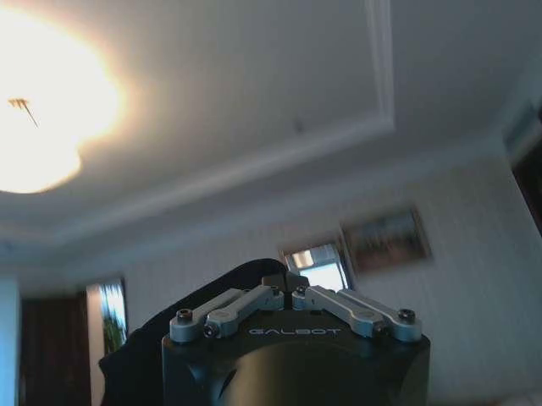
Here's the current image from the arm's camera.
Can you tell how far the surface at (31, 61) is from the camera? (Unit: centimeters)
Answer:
159.6 cm
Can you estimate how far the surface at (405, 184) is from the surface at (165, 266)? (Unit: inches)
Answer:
123.5 in
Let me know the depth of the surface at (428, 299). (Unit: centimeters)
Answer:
324.5 cm
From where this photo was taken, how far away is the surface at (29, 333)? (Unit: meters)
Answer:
4.144 m
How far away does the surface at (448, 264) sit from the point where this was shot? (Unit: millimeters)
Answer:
3243 mm
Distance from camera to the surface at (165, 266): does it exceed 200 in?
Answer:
no
